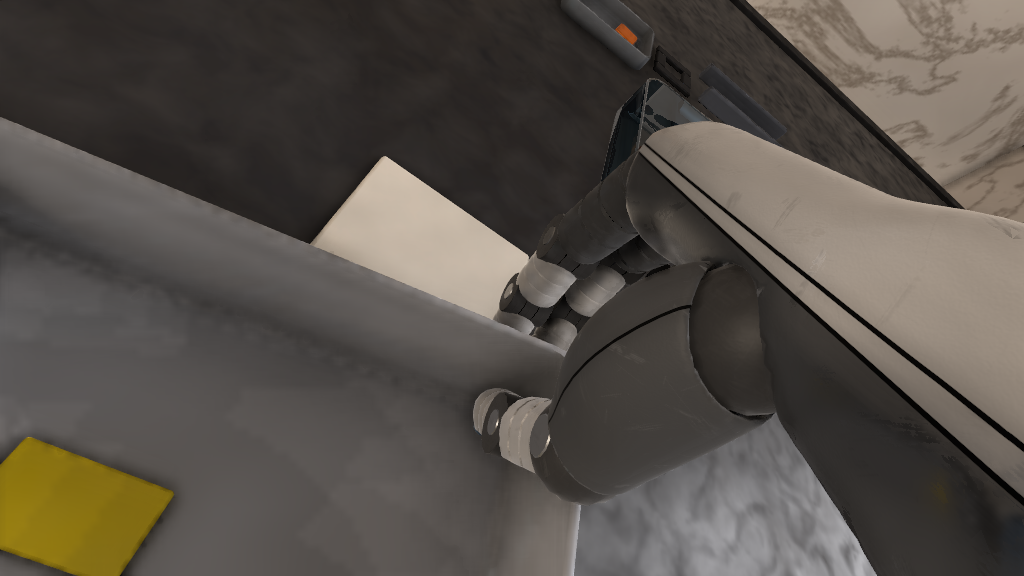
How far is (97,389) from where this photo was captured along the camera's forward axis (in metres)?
0.183

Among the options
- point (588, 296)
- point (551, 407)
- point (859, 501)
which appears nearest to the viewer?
point (859, 501)

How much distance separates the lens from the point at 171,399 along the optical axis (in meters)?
0.191

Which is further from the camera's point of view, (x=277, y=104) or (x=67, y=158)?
(x=277, y=104)

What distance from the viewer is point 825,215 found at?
8.9 centimetres

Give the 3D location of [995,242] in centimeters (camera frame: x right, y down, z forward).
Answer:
(6.7, -0.6, 6.9)

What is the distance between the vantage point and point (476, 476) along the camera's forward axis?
222 mm

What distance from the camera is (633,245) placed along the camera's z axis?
8.52 inches

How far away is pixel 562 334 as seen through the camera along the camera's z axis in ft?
0.826

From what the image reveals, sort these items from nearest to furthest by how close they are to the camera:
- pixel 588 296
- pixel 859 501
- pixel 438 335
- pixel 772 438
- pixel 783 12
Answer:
pixel 859 501 → pixel 438 335 → pixel 588 296 → pixel 772 438 → pixel 783 12

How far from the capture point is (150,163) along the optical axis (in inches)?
9.86

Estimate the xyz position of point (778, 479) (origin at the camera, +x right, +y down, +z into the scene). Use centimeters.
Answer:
(21.1, 15.2, 39.7)

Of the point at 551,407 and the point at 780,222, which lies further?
the point at 551,407

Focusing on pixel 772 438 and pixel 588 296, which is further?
pixel 772 438

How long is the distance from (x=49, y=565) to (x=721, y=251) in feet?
0.699

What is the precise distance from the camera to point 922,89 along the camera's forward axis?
1.148 metres

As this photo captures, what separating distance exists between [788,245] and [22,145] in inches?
8.57

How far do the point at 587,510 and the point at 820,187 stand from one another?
0.248m

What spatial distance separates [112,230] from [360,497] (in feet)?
0.450

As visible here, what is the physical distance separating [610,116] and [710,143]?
1.349 ft

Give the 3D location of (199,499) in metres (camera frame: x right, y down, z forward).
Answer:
(-0.111, 0.075, 0.178)

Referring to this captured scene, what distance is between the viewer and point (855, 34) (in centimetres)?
110.0

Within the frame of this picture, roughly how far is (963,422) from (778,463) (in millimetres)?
400
